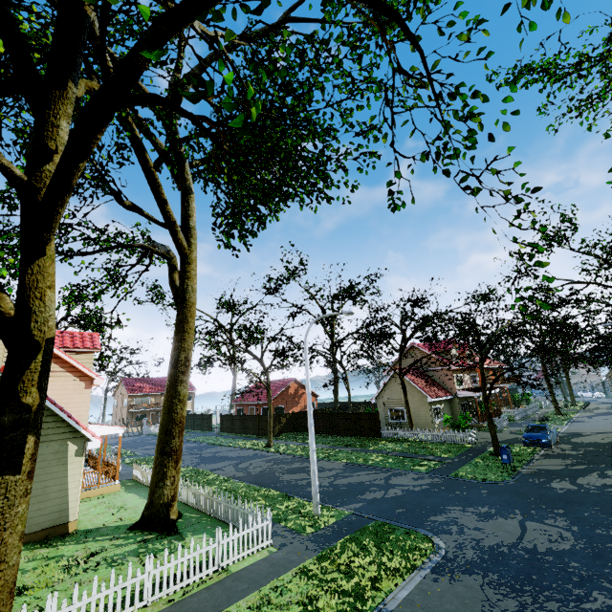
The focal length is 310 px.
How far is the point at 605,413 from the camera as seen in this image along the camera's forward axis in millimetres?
37000

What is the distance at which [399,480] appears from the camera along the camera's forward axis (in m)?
16.9

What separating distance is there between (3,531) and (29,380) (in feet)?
6.97

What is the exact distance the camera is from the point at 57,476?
1264 cm

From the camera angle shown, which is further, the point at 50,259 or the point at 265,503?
the point at 265,503

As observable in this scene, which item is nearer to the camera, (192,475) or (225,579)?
(225,579)

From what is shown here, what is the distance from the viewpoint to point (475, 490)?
1466 centimetres

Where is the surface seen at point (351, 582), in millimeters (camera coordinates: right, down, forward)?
(1216, 7414, 8195)

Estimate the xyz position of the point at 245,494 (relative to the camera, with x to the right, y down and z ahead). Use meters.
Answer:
(-3.16, 9.82, 15.91)

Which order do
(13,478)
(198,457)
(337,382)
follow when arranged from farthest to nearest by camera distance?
(337,382), (198,457), (13,478)

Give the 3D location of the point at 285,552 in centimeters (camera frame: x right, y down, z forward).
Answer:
(-68, 812, 1009)

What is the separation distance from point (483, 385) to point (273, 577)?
18.2 meters

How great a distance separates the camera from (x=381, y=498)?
1441cm

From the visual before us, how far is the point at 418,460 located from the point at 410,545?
468 inches

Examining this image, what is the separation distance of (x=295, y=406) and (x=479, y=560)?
41669mm

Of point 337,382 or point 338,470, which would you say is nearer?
point 338,470

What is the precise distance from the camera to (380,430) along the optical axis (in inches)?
1144

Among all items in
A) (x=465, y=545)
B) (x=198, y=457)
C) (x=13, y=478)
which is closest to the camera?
(x=13, y=478)

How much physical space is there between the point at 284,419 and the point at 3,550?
33.9 metres

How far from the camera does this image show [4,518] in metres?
4.44

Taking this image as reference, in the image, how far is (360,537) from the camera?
1059cm

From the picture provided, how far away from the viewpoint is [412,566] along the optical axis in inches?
351

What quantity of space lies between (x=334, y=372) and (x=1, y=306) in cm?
4722
